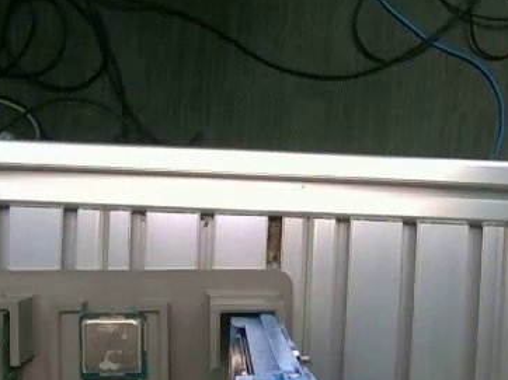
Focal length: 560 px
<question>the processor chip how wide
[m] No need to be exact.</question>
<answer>~0.03 m</answer>
